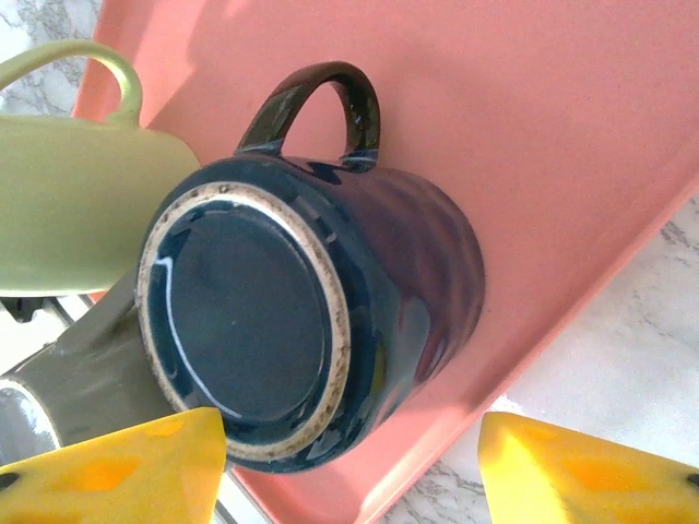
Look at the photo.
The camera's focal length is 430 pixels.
Scanning this image left to right, as in English, would you reach the pink tray near column 549, row 114 before or after the centre? -> After.
If the wrist turned the camera away from the pink tray near column 549, row 114, would it be turning right or left? -> Left.
